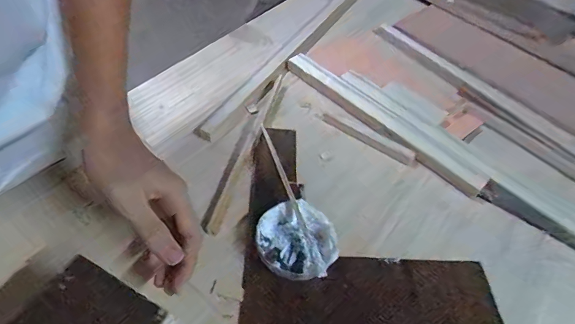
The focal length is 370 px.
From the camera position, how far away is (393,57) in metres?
0.736

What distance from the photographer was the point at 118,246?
40.7 cm

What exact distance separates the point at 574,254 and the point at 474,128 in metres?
0.236

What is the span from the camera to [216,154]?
0.727 meters

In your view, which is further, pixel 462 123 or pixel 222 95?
pixel 222 95

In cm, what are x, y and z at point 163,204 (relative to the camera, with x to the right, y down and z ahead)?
(-10.4, 3.6, 30.8)

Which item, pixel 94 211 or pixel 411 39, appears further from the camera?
pixel 411 39

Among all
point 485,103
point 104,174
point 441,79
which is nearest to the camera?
point 104,174

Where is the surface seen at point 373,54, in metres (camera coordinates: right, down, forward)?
(0.189, -0.236, 0.812)

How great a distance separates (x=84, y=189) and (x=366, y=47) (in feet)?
2.212

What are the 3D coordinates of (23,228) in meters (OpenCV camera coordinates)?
(-0.290, 0.073, 0.405)

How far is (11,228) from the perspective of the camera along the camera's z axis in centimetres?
40.2

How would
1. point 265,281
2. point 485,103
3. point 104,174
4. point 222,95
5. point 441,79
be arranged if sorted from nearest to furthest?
point 104,174 → point 265,281 → point 485,103 → point 441,79 → point 222,95

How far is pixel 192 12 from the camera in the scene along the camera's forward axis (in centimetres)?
75.8

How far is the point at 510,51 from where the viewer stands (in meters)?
0.756

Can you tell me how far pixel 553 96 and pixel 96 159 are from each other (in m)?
0.837

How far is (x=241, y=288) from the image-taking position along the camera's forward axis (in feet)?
1.245

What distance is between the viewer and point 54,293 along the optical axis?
278 millimetres

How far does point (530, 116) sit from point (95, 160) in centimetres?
59.5

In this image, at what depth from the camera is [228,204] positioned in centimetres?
43.6

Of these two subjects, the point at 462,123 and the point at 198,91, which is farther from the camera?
the point at 198,91

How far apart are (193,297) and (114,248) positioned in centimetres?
11.0

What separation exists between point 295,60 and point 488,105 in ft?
1.032
